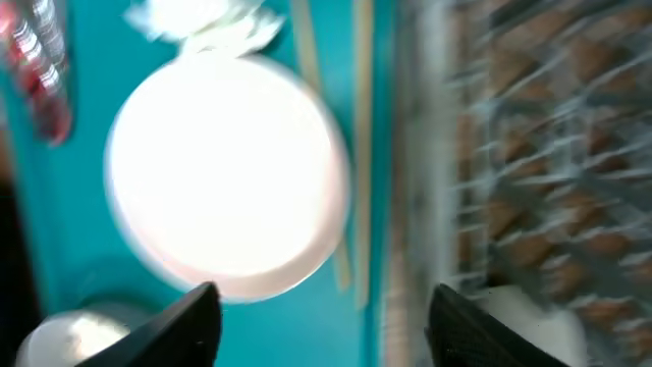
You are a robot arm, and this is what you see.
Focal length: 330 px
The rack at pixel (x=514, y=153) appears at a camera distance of 23 cm.
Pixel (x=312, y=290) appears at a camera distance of 28 cm.
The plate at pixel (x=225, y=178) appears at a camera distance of 26 cm.
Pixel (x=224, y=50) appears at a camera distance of 22 cm.
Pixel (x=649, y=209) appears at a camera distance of 22 cm.
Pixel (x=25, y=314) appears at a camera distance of 30 cm.
